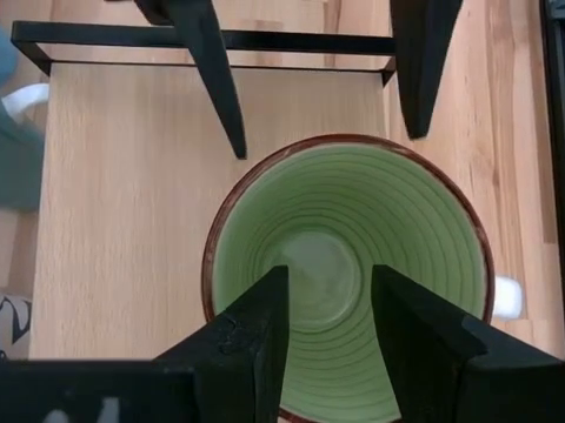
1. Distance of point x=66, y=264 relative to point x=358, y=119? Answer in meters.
It comes to 0.183 metres.
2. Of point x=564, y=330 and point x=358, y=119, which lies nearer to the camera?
Pretty sure it's point x=358, y=119.
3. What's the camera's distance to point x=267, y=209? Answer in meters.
Point x=267, y=209 sits about 0.132 metres away.
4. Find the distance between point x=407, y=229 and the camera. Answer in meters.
It's 0.129 metres away.
